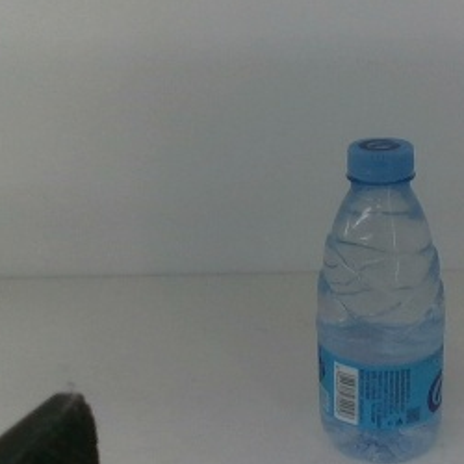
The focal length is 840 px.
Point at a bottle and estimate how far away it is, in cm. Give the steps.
Pixel: (381, 307)
Endpoints: (381, 140), (381, 461)
Size in pixels = 461 - 140 = 321 px
Real size: about 16.0 cm
Depth = focal length * real size / size in pixels = 840 * 16.0 / 321 = 41.9 cm
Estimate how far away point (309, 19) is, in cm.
56.8
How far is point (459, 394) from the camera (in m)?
0.482
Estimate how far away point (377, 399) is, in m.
0.406
